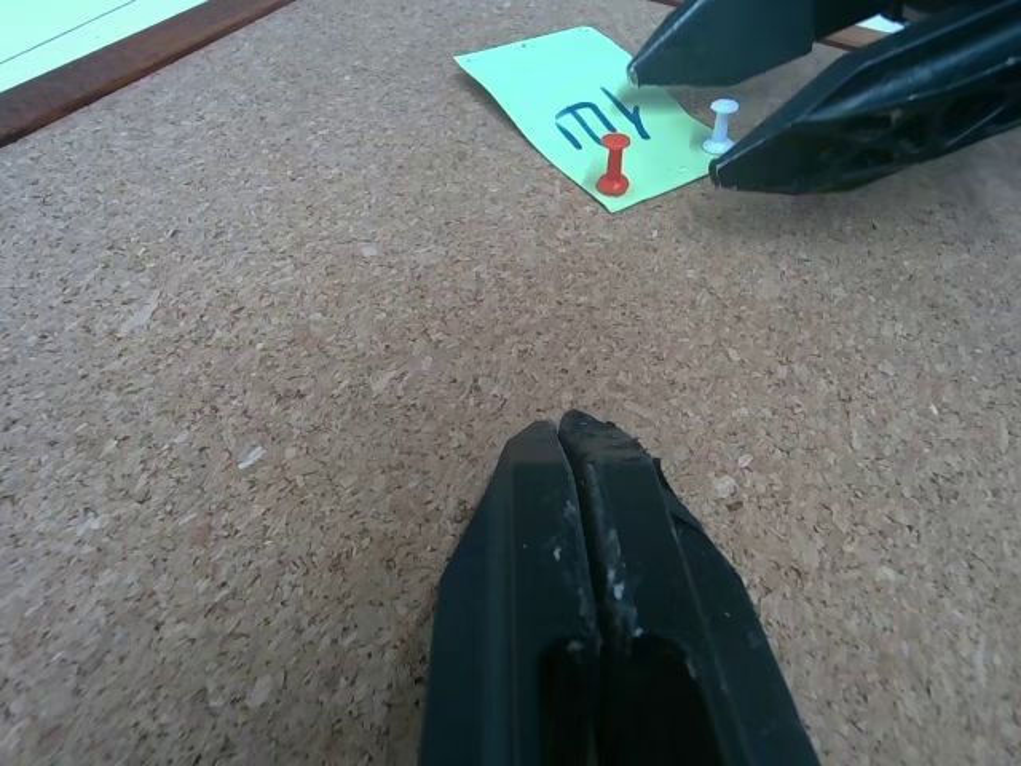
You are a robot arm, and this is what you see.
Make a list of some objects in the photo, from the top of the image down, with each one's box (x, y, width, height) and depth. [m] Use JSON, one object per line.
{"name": "green paper note", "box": [456, 27, 256, 185], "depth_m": 0.182}
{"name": "white push pin", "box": [704, 99, 35, 56], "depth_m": 0.168}
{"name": "red push pin", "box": [597, 132, 33, 64], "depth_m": 0.151}

